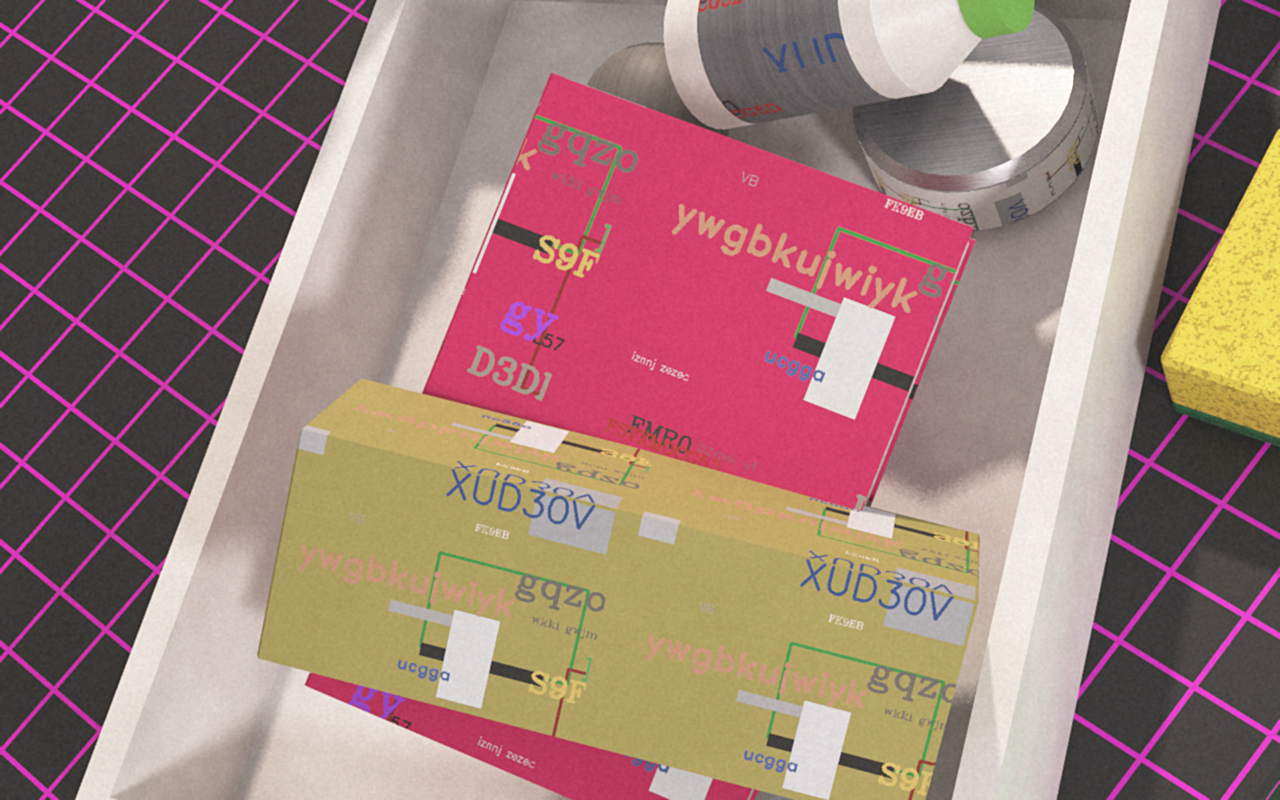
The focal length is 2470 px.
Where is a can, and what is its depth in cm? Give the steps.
Location: (989, 130)
Edges: (954, 71), (1033, 213)
Apparent size = √((1033 - 954)² + (213 - 71)²) = 162 px
Physical size ≈ 5.8 cm
Depth = focal length · physical size / apparent size = 2470 · 5.8 / 162 = 88.4 cm
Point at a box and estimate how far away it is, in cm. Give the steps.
Location: (620, 598)
Edges: (284, 514), (955, 684)
Apparent size = √((955 - 284)² + (684 - 514)²) = 692 px
Physical size ≈ 20.2 cm
Depth = focal length · physical size / apparent size = 2470 · 20.2 / 692 = 72.1 cm
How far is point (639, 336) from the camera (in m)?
0.78
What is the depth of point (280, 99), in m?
1.04
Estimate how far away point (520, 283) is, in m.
0.79
